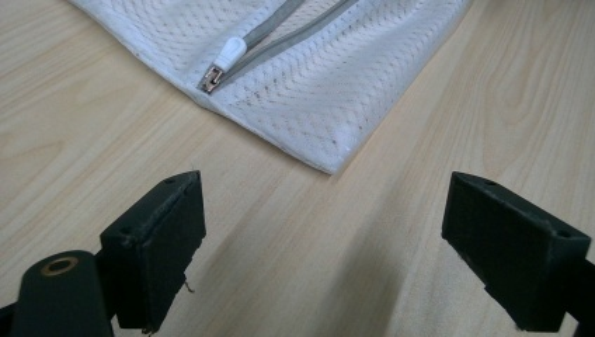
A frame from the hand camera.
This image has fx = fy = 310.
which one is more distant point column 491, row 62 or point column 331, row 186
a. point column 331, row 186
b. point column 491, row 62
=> b
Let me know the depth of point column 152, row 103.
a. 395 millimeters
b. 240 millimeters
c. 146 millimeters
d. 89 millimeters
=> c
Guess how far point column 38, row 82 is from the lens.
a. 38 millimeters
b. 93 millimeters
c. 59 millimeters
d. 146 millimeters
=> d
